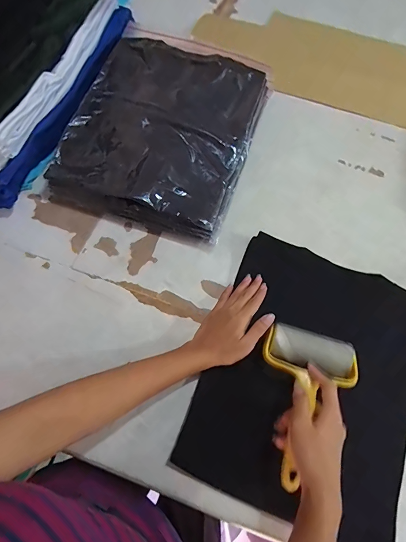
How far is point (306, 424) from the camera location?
34.5cm

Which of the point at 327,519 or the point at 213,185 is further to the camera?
the point at 213,185

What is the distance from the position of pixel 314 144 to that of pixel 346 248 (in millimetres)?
215

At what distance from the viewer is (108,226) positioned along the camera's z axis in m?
0.544

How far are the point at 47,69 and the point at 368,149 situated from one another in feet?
1.939

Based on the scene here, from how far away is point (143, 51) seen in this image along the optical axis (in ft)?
2.043

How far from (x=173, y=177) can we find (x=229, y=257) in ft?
0.508

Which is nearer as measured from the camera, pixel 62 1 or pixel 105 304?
pixel 105 304

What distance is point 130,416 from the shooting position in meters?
0.426

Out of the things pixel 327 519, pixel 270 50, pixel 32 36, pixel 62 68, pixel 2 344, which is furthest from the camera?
pixel 270 50

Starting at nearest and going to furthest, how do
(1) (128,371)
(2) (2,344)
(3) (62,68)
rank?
(1) (128,371) → (2) (2,344) → (3) (62,68)

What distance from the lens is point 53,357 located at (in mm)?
451

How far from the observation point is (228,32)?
2.313 feet

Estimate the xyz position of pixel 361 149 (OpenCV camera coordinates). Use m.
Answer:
(0.301, -0.231, 0.631)

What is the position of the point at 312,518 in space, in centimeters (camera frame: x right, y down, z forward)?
(10.0, 22.5, 30.3)

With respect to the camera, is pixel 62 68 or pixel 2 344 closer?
pixel 2 344

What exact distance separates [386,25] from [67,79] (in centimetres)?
81.8

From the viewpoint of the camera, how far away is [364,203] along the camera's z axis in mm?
588

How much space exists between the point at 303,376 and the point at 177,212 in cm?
28.7

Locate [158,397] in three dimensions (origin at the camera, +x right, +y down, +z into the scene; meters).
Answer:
(-0.058, 0.167, 0.437)

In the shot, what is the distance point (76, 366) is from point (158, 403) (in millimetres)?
121

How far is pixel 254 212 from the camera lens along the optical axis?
0.568 m

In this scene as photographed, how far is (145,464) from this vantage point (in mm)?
401
